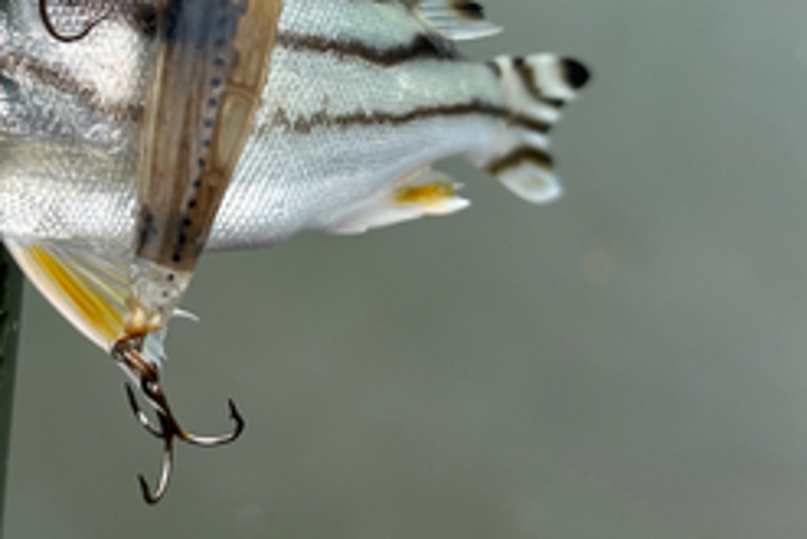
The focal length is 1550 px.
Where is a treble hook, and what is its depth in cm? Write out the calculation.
Location: (161, 416)
Edges: (122, 341), (168, 481)
Size in pixels = sqrt((168 - 122)^2 + (481 - 341)^2) = 147 px
True size ≈ 1.8 cm
Depth = focal length * true size / size in pixels = 1550 * 1.8 / 147 = 19.0 cm
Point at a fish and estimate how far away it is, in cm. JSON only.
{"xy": [96, 89], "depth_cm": 19.8}
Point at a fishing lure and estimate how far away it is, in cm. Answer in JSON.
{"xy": [194, 44], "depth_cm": 19.0}
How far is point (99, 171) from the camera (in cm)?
20.1
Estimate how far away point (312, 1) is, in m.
0.21
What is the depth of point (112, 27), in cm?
19.8
